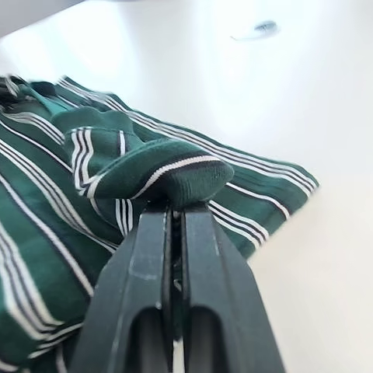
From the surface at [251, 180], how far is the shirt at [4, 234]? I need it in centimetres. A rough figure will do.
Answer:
12 cm
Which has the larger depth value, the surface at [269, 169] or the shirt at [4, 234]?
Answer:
the surface at [269, 169]
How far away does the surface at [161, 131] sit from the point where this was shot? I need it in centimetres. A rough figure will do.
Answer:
17 cm
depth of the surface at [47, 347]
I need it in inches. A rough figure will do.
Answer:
3 in
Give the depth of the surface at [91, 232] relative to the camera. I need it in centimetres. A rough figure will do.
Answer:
10 cm
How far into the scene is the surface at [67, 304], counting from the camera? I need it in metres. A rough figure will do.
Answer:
0.08 m
